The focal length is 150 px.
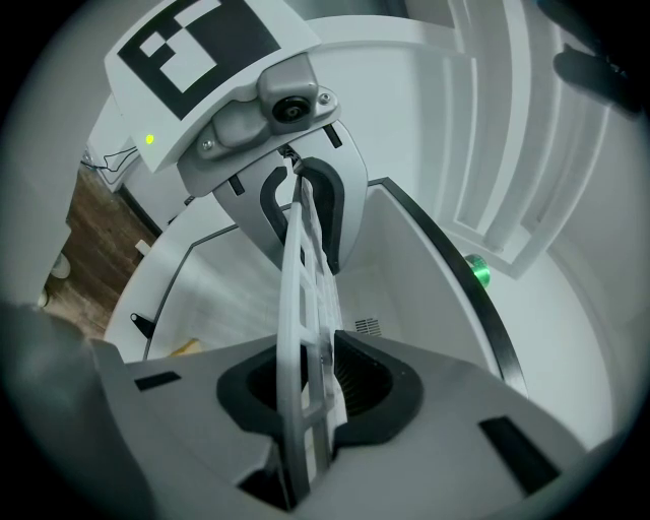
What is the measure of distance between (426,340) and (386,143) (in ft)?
2.50

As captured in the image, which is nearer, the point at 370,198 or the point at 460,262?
the point at 460,262

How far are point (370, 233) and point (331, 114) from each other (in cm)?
24.4

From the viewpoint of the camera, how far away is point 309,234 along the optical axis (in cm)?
12.0

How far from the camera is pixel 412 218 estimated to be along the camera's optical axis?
0.573 ft

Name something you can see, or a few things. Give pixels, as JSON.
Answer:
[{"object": "shelf", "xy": [306, 316]}]

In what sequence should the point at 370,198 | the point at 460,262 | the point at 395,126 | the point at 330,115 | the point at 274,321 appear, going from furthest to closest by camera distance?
the point at 395,126, the point at 274,321, the point at 370,198, the point at 460,262, the point at 330,115

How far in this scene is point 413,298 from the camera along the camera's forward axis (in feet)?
0.65

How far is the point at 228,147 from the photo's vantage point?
0.06 metres

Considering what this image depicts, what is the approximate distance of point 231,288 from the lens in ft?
1.17

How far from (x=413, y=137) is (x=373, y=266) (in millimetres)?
689

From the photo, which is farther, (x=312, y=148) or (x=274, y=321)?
(x=274, y=321)

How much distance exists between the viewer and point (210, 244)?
294mm

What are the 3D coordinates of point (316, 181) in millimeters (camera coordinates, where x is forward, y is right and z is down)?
(105, -6, -55)

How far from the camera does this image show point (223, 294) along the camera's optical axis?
33.6cm

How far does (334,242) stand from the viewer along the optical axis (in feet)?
0.36

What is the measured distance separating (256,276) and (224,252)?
99 mm

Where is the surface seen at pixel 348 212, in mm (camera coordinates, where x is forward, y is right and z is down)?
(101, 16, -30)
